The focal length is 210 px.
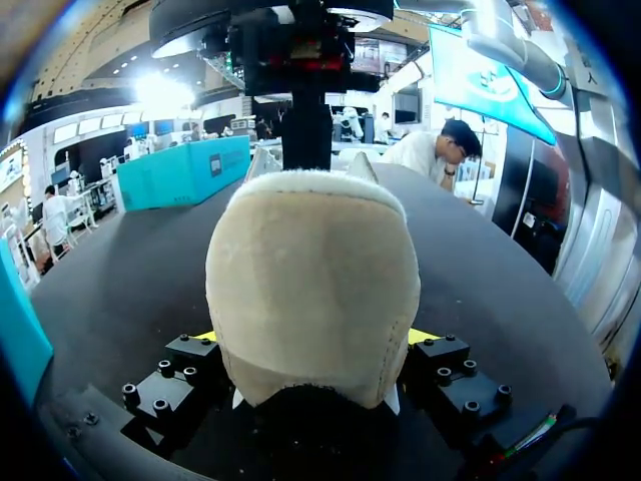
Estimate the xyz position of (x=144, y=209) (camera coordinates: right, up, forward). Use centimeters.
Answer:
(-45.0, 9.2, 40.8)

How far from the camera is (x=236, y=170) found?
594 millimetres

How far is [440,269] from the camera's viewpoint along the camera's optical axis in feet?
0.694

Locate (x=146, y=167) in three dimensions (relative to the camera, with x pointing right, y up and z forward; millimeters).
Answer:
(-408, 184, 355)

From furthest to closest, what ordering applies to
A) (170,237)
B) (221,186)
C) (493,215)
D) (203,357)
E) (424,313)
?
1. (493,215)
2. (221,186)
3. (170,237)
4. (424,313)
5. (203,357)

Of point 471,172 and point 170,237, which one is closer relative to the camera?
point 170,237

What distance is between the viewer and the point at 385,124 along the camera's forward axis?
174.36 inches

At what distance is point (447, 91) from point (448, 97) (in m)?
0.045

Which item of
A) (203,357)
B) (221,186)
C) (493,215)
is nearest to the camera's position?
(203,357)

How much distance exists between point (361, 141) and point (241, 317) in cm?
381.9

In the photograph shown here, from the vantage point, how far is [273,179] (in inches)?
1.83

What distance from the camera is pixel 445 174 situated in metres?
1.047

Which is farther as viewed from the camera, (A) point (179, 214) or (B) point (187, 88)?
(B) point (187, 88)

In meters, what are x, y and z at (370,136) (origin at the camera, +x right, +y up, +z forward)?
(0.893, 1.877, 3.249)

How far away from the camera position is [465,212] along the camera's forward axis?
0.380m

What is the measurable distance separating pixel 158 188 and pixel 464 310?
0.594 m

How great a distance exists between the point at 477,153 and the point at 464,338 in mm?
1204

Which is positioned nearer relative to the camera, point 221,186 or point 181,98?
point 221,186

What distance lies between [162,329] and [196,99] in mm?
7249

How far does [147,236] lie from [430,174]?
125.4 centimetres

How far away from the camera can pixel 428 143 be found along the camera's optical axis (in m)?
0.968

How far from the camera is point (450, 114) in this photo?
2987mm

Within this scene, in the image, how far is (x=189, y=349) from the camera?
0.060 metres
